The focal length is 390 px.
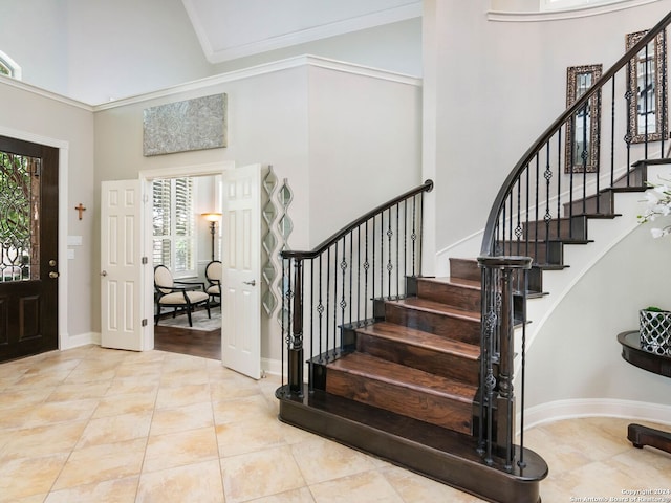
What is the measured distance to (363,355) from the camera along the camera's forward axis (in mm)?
3062

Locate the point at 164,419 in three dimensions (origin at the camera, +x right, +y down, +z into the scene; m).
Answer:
(-1.25, 1.23, 2.85)

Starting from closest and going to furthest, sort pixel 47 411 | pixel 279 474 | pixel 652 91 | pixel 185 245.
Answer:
1. pixel 279 474
2. pixel 47 411
3. pixel 652 91
4. pixel 185 245

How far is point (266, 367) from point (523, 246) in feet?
8.62

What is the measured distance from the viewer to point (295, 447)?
8.11 feet

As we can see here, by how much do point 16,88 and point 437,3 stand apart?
14.6 ft

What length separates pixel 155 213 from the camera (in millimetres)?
6641

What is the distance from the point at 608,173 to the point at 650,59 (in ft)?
3.87

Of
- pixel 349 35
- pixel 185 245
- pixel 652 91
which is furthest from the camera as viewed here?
pixel 185 245

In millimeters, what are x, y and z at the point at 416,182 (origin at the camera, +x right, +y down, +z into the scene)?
(837, -708, 4016)

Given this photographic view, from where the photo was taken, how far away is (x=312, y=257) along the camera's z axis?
2.88m

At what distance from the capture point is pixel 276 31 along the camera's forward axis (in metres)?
6.19

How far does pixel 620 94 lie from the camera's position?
4.10 metres

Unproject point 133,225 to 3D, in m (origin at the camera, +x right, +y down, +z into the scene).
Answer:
(-2.35, -0.30, 4.54)

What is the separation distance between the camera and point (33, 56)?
4.96m

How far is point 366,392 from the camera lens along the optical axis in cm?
269

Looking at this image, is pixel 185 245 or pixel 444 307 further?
pixel 185 245

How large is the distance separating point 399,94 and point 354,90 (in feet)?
1.58

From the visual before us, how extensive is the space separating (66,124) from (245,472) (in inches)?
179

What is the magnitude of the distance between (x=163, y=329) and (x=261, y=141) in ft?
11.2

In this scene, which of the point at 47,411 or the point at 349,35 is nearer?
the point at 47,411

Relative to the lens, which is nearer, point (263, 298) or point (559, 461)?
point (559, 461)

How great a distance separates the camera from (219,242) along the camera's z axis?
7746 mm
